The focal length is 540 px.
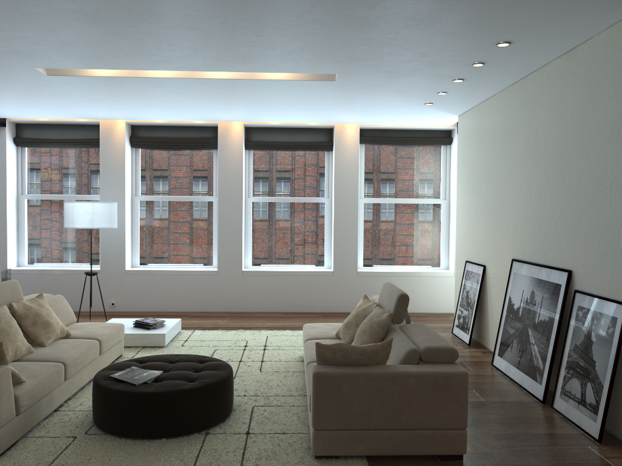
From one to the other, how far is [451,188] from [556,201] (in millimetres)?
4157

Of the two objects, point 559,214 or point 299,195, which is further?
point 299,195

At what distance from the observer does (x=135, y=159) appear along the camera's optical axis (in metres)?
8.82

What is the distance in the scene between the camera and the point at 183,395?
3.74m

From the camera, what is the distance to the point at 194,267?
8877 mm

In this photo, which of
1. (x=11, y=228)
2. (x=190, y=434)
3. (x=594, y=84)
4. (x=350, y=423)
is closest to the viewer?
(x=350, y=423)

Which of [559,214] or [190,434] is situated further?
[559,214]

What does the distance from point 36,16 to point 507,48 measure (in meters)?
3.70

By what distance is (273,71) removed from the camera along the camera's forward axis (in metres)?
5.33

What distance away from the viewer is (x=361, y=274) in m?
8.65

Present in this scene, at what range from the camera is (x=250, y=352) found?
6.06 metres

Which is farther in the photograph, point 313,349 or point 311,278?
point 311,278

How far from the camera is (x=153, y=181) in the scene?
8848mm

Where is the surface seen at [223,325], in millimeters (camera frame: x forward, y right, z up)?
(7602, -1239, -1307)

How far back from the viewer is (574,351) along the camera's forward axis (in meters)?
4.27

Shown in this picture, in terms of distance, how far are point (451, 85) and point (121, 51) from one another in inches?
133

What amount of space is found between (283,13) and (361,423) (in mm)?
2833

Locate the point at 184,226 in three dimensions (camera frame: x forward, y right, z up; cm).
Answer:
(885, -208, 10)

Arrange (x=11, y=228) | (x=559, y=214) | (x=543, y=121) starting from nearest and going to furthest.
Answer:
(x=559, y=214) → (x=543, y=121) → (x=11, y=228)

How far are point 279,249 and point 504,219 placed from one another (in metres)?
4.01

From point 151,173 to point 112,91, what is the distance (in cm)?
266

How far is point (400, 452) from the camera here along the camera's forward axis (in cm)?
343

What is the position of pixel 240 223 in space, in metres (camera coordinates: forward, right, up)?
(8.55, -1.11, 0.15)
